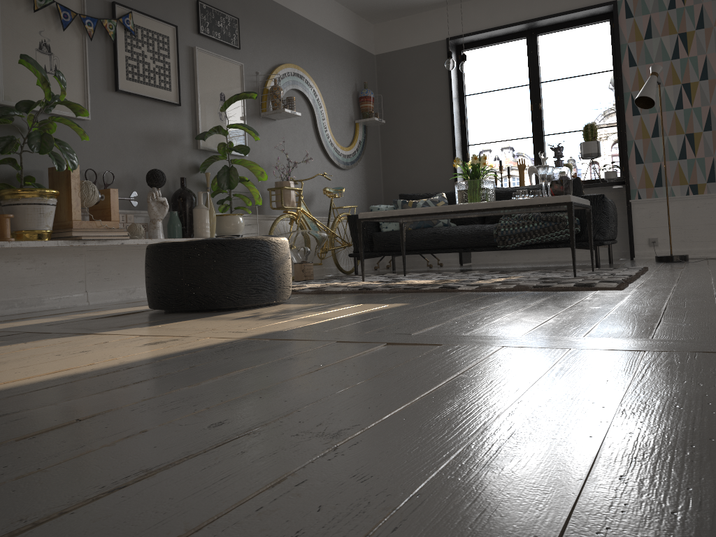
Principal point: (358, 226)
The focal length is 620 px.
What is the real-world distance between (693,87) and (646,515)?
634 centimetres

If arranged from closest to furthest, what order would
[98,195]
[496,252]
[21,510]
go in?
[21,510], [98,195], [496,252]

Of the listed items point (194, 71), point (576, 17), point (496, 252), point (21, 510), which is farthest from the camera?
point (496, 252)

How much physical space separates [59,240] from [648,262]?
4.64 metres

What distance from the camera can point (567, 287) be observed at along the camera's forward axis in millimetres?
3023

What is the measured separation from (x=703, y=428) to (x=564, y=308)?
4.85 feet

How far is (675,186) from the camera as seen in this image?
237 inches

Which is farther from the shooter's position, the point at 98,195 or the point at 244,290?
the point at 98,195

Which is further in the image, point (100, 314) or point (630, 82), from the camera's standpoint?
point (630, 82)

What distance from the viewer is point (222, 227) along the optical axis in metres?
4.67

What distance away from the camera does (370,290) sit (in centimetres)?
355

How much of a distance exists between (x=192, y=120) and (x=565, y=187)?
279 cm

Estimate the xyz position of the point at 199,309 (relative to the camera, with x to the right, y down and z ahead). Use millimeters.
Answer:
(-728, 382, 2843)

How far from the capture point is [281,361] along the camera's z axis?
147 centimetres

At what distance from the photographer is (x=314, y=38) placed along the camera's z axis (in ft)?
21.0

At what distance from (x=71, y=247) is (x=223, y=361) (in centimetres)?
269

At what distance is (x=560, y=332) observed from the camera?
1.69 metres

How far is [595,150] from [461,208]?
3.01 m

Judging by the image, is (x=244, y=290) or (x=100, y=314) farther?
(x=100, y=314)

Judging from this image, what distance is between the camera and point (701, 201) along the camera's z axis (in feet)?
19.3

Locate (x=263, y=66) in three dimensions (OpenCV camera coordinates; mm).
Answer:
(-858, -1444, 5602)

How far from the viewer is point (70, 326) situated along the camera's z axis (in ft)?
8.43

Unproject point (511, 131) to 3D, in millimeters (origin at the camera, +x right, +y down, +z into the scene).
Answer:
(9400, -5826, 37888)
